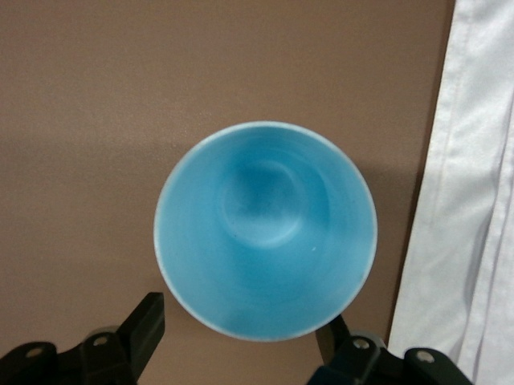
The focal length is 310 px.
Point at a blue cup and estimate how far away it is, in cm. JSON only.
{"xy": [265, 226], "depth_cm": 18.9}
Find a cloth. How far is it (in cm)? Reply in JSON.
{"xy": [454, 309], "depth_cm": 19.3}
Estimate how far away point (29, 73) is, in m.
0.18
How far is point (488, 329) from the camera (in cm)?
19.3
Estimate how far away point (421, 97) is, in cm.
18.2
